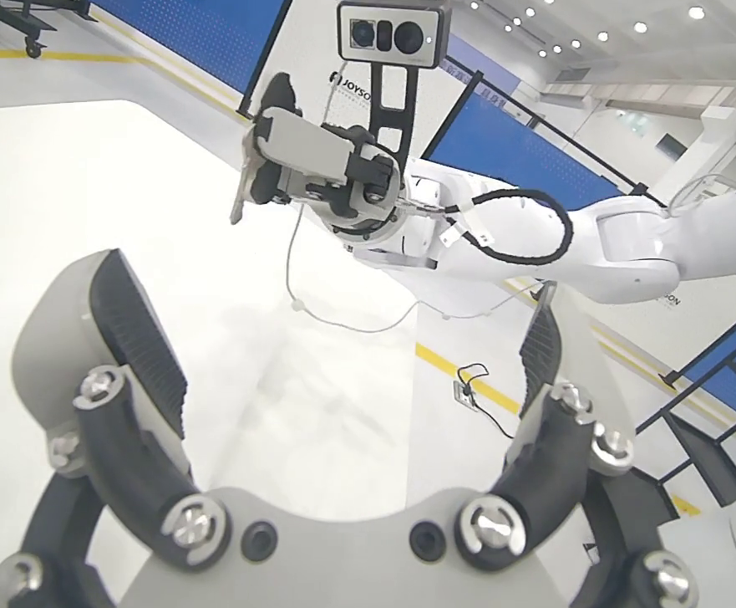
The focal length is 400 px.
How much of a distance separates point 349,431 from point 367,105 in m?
2.987

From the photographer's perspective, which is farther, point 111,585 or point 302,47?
point 302,47

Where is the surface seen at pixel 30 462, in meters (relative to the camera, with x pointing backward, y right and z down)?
(-0.222, -0.195, 0.093)

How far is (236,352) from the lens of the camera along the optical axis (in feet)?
1.238

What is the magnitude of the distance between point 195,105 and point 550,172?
106.91 inches

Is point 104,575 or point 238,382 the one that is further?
point 238,382

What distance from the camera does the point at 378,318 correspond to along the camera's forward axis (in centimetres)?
58.7

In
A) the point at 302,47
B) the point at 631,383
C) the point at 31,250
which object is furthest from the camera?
the point at 631,383

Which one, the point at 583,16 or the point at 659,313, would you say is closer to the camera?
the point at 659,313

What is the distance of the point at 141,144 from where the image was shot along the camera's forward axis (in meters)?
0.526

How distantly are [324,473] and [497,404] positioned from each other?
74.08 inches

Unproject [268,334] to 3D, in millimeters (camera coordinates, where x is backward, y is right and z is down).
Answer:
(-422, -105, 31)

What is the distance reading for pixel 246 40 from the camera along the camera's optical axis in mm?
2737

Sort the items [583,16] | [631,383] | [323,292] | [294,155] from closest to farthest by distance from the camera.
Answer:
[294,155]
[323,292]
[631,383]
[583,16]

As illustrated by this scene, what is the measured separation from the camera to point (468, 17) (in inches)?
230.94

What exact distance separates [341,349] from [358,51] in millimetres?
322

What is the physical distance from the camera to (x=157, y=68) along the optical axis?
2.772 metres

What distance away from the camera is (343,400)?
1.389 ft

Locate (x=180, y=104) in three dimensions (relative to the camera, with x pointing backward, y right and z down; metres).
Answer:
(-2.534, -1.284, -1.351)

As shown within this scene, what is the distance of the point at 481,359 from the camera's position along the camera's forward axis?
2.336 meters

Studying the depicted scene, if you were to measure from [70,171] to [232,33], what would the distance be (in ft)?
9.973

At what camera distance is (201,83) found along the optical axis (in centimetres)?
298.9

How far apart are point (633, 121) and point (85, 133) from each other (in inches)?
274.36
